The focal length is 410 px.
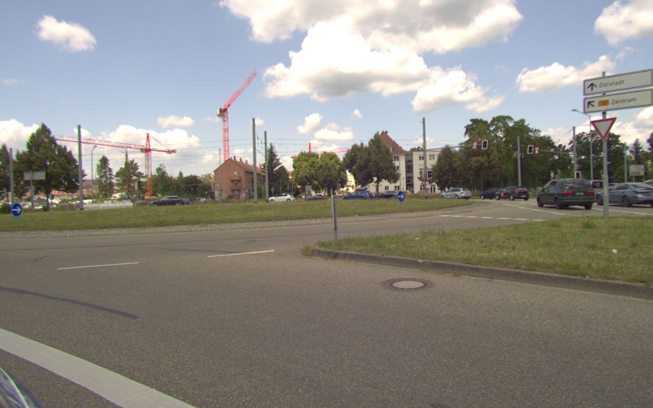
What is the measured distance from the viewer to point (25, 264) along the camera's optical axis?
9.19 meters

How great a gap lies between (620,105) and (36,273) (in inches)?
663

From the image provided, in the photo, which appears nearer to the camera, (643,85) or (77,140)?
(643,85)

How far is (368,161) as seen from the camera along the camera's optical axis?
73917 millimetres

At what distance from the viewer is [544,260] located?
239 inches

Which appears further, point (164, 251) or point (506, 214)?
point (506, 214)

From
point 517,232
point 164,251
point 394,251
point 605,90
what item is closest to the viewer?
point 394,251

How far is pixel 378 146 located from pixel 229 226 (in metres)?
62.1

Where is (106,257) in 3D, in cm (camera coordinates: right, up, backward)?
(-515, -122, -978)

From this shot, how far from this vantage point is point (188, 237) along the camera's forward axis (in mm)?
13429

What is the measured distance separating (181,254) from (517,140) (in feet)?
215

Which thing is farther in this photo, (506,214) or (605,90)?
(506,214)

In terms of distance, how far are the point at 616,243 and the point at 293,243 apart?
713cm

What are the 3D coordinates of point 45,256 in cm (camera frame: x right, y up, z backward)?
(-689, -126, -1025)

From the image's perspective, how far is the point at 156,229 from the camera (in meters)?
16.3

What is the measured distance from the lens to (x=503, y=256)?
257 inches

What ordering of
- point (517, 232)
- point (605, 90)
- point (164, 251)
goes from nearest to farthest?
point (517, 232) < point (164, 251) < point (605, 90)

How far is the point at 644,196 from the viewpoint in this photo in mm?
22051

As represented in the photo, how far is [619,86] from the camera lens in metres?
13.2

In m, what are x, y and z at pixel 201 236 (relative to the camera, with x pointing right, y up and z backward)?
(-4.15, -1.03, -13.73)

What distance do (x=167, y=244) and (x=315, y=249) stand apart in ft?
17.4

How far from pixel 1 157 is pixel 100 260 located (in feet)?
281

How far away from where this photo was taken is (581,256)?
6.12 metres
